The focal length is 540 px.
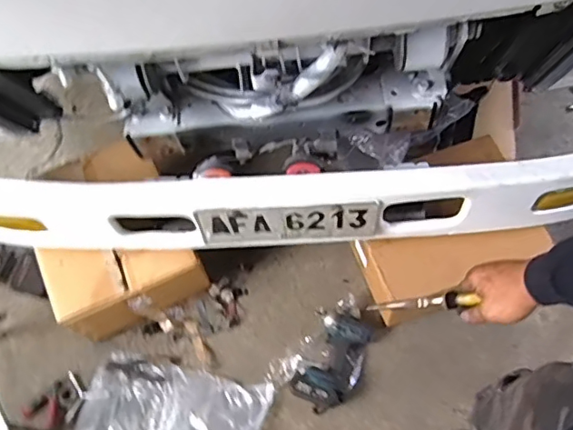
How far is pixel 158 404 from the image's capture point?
4.353 ft

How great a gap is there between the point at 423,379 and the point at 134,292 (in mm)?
742

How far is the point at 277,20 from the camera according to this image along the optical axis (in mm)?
758

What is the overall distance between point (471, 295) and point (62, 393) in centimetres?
111.6

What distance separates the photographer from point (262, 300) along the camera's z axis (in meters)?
1.433

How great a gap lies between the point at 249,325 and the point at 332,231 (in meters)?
0.387

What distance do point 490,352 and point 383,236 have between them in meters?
0.435

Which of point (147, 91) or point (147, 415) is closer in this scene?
point (147, 91)

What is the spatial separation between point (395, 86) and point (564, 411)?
27.81 inches

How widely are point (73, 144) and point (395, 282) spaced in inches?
41.93

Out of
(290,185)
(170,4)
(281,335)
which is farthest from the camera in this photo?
(281,335)

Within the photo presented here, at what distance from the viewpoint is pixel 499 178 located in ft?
3.582

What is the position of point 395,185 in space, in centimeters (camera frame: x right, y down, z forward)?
(22.5, -5.8, 110.3)

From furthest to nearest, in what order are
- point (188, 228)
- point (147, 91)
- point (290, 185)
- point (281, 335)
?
point (281, 335) → point (188, 228) → point (290, 185) → point (147, 91)

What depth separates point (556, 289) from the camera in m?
0.545

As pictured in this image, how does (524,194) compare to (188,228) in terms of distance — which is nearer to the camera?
(524,194)

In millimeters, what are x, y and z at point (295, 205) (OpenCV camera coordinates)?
(20, -17, 1118)

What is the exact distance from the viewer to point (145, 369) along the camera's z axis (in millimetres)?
1372

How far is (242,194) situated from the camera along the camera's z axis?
3.658ft

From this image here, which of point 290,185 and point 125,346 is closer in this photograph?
point 290,185

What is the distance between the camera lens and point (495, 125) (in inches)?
62.94

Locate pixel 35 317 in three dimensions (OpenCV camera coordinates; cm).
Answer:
(-68.2, 28.2, 147.4)

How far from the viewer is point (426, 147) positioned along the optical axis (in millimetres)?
1555
